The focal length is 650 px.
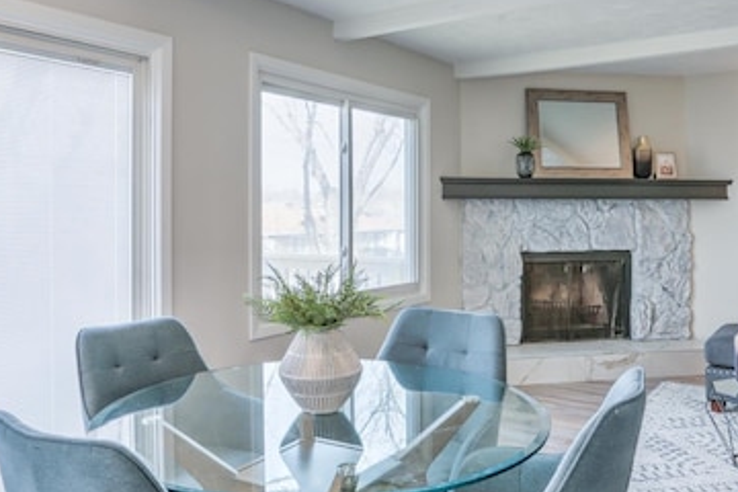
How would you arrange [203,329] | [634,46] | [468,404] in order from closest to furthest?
[468,404] → [203,329] → [634,46]

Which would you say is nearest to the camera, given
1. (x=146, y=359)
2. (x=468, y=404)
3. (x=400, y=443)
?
(x=400, y=443)

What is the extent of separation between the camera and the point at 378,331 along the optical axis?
4.48 m

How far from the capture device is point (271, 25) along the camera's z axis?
377 centimetres

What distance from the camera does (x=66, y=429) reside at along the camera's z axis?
2.98m

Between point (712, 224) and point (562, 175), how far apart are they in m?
1.40

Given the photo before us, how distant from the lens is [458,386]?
90.9 inches

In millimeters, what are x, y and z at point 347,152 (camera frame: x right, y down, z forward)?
(-117, -606, 4372)

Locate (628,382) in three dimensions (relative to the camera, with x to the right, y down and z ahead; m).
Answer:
(0.58, 0.31, 1.38)

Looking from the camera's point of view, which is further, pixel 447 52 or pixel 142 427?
pixel 447 52

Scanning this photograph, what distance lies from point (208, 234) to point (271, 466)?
6.41 feet

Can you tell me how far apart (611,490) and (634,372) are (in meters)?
0.29

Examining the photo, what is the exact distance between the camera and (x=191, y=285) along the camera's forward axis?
3337 mm

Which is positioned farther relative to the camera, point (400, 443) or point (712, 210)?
point (712, 210)

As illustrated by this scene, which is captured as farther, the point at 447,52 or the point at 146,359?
the point at 447,52

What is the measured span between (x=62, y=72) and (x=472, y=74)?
10.0ft

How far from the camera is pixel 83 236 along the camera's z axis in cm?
300

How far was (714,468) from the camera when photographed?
3.02m

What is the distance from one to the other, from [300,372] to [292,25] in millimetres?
2461

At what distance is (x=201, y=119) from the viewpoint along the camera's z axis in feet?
11.1

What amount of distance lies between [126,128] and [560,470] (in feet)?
8.57

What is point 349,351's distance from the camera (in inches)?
83.8

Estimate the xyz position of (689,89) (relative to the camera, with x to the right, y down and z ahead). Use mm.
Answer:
(2795, -1369, 5386)
